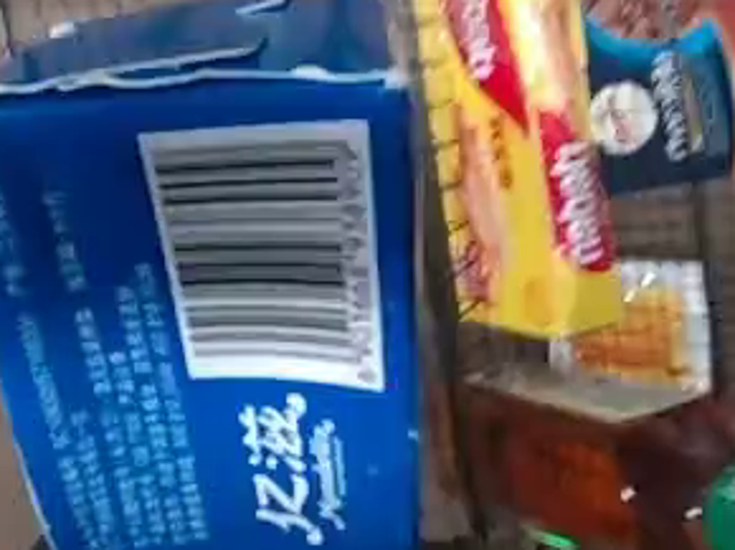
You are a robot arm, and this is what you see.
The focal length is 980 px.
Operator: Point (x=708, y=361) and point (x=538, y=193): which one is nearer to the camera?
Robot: point (x=538, y=193)
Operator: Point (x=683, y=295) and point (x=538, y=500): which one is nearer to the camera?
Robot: point (x=538, y=500)
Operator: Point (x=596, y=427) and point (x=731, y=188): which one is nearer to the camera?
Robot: point (x=596, y=427)
